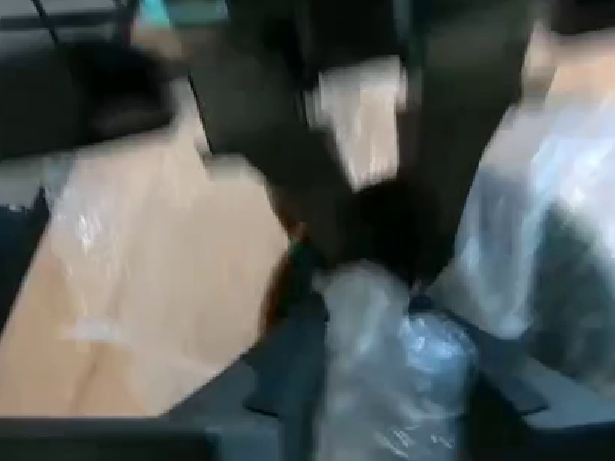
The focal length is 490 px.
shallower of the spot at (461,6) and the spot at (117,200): spot at (461,6)
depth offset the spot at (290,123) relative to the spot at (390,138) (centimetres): -17.0
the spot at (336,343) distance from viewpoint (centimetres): 9.7
